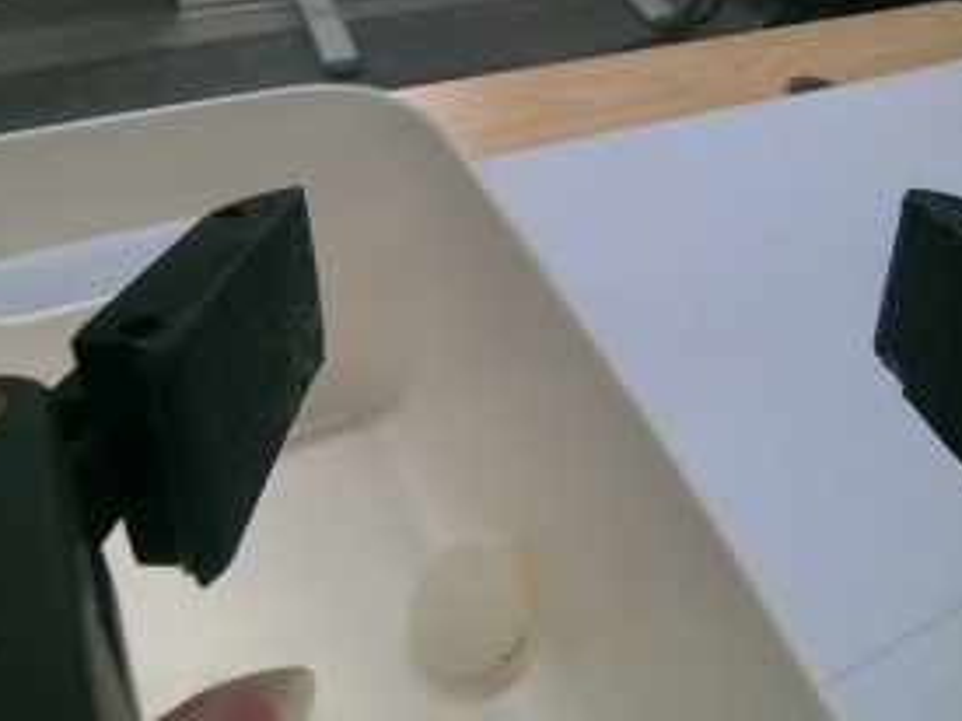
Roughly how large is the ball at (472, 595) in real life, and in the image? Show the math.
Actual size ≈ 4.1 cm
Endpoints: (472, 540), (472, 677)
Size in pixels = 677 − 540 = 137 px
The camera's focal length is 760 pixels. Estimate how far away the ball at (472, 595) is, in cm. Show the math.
Depth = focal length × actual size ÷ size in pixels = 760 × 4.1 ÷ 137 = 22.7 cm
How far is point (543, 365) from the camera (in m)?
0.201
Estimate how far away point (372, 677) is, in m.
0.253
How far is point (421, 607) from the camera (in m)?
0.241
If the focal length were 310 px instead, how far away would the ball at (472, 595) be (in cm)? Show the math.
Depth = focal length × actual size ÷ size in pixels = 310 × 4.1 ÷ 137 = 9.3 cm
